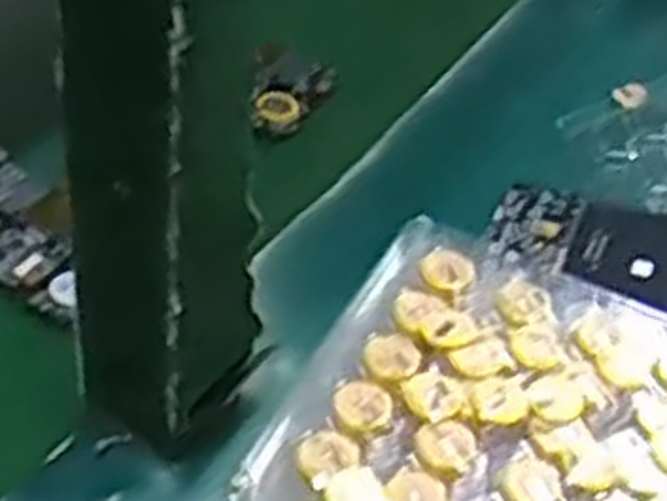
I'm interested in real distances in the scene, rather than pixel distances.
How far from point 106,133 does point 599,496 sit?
195 mm

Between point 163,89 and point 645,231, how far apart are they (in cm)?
28.5

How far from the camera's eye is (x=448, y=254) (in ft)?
1.578

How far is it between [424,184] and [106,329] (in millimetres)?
222

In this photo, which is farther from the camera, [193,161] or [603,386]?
[603,386]

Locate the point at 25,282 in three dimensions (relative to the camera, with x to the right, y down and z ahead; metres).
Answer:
(-0.131, 0.014, 0.541)

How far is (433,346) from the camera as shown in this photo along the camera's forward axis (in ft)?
1.446

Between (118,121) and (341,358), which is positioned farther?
(341,358)

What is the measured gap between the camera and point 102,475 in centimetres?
45.4

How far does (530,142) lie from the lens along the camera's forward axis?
634 millimetres

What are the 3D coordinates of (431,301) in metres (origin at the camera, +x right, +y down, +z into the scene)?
(0.036, 0.019, 0.457)

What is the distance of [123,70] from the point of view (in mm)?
352

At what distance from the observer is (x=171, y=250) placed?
15.33 inches

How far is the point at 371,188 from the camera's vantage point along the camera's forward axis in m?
0.592

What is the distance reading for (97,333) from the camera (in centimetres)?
42.9

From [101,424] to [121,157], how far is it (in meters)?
0.126

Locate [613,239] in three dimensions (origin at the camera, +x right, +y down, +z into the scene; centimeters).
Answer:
(12.6, -0.5, 56.2)

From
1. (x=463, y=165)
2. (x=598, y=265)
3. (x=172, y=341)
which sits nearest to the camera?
(x=172, y=341)

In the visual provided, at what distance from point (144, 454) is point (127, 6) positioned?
7.30 inches

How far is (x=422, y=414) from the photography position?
421 millimetres

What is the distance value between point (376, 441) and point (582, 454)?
0.070 meters

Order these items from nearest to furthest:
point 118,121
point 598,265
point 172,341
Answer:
point 118,121 < point 172,341 < point 598,265

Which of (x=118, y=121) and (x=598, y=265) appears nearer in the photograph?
(x=118, y=121)
